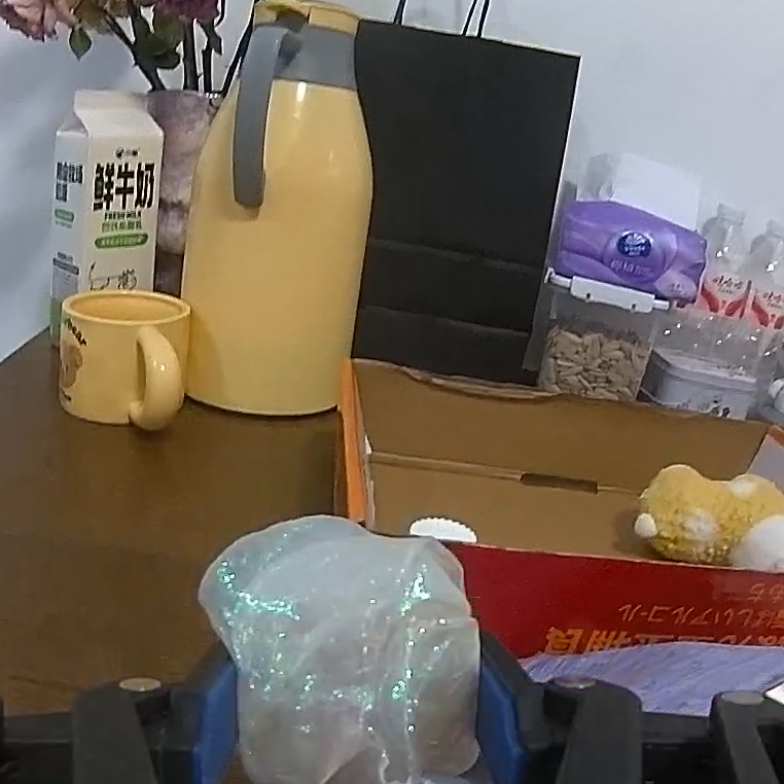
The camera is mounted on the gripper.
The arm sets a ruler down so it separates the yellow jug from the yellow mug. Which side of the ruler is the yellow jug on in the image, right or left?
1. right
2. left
1. right
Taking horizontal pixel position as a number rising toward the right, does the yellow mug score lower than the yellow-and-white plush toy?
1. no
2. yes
2. yes
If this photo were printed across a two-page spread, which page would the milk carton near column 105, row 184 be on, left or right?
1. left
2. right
1. left
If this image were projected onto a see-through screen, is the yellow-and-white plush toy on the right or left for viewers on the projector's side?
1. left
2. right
2. right
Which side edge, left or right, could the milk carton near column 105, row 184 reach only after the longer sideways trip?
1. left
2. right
2. right
